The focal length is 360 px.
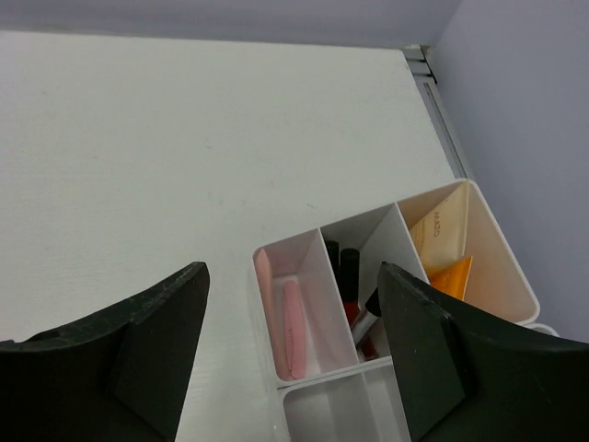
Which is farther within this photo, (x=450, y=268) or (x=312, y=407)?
(x=312, y=407)

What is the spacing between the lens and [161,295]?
4.11 inches

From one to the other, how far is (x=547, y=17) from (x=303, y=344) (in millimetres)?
405

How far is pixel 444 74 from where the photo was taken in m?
0.513

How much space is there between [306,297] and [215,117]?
21.8cm

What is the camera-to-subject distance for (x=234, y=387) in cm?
27.7

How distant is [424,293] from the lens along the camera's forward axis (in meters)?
0.105

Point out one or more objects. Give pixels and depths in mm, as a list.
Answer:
- orange tube (451, 274): 232 mm
- white tray (267, 322): 251 mm
- beige tube (437, 235): 227 mm

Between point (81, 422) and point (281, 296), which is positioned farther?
point (281, 296)

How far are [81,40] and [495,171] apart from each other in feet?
1.673

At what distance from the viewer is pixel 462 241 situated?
200mm

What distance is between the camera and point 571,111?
0.346 meters

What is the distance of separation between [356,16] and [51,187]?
42.9 cm

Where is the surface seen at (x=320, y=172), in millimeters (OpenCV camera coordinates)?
(31, -49, 383)

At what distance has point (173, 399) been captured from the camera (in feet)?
0.359

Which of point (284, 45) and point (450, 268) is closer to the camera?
point (450, 268)

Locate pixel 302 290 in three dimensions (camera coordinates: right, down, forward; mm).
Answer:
(9, 61, 313)

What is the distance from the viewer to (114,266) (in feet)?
0.992
